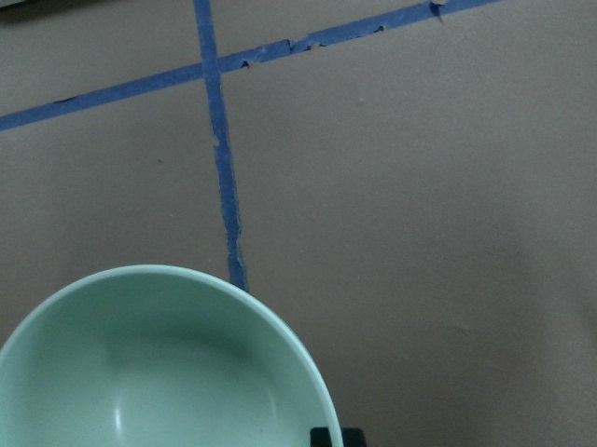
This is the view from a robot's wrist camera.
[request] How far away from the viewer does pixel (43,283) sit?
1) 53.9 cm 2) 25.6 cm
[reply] 2
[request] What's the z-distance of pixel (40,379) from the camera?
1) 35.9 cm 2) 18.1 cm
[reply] 2
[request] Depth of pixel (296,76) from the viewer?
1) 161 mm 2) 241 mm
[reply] 2
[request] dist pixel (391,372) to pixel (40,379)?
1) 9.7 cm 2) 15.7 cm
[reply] 2
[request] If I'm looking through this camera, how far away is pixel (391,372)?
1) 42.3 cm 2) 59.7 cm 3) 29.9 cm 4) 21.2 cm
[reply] 4
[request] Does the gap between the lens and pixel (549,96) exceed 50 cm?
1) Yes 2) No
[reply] 2
